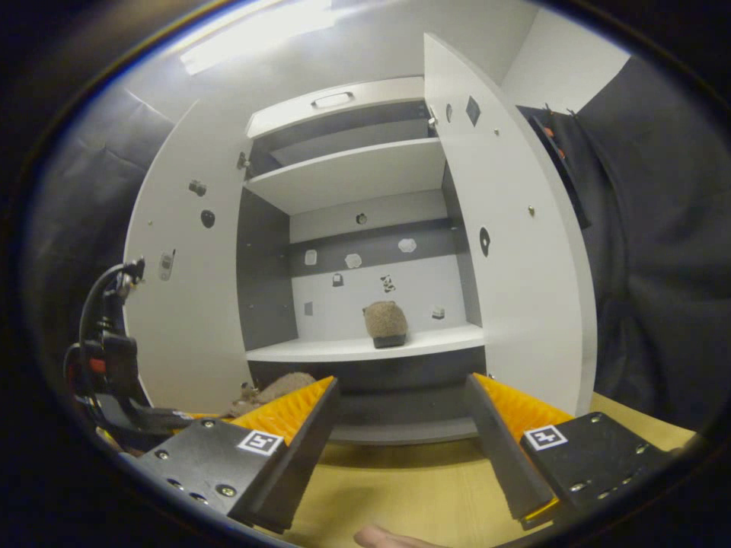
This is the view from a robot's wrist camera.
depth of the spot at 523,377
0.20 m
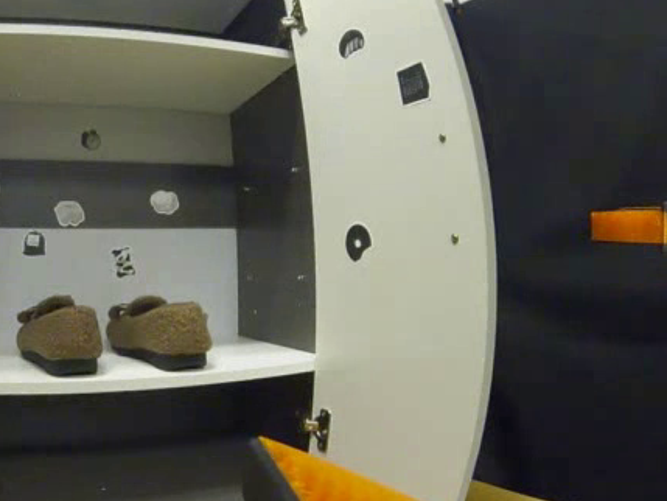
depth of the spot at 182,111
0.83 m
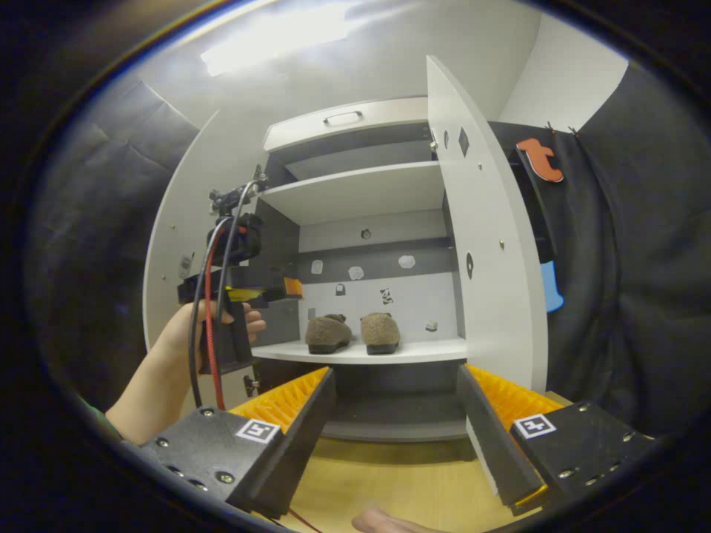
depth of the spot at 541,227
0.67 m
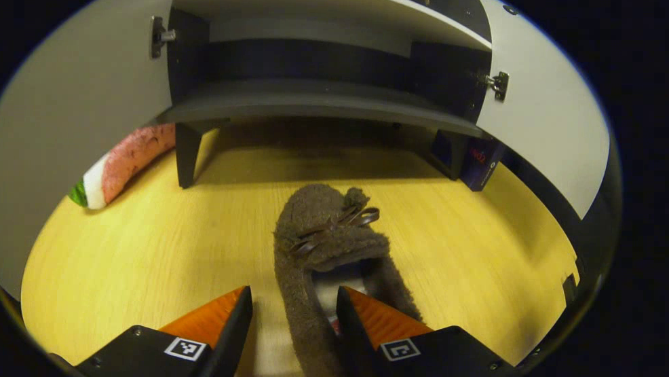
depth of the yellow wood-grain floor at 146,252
0.16 m
